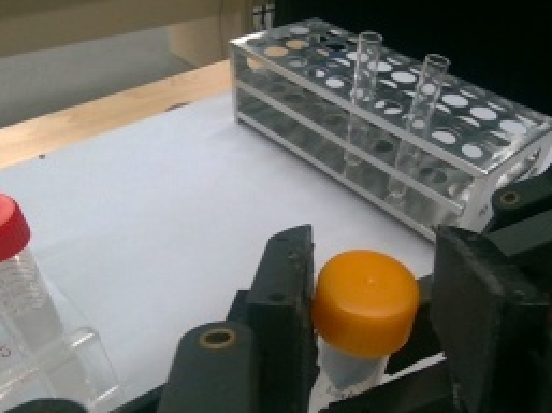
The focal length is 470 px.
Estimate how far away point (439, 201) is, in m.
0.30
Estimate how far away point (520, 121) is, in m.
0.31
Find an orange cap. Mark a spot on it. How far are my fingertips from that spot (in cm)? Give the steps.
Where the fingertips would meet: at (368, 266), depth ≈ 11.2 cm
Orange cap: at (366, 295), depth ≈ 9.1 cm
Forward = object depth - fingertip depth = 9.1 - 11.2 = -2.1 cm
Right of the fingertips ≈ -0.2 cm
Down from the fingertips ≈ 0.5 cm
Total distance = sqrt(forward^2 + right^2 + down^2) = sqrt((-2.1)^2 + (-0.2)^2 + 0.5^2) = 2.2 cm
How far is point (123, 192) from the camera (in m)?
0.34
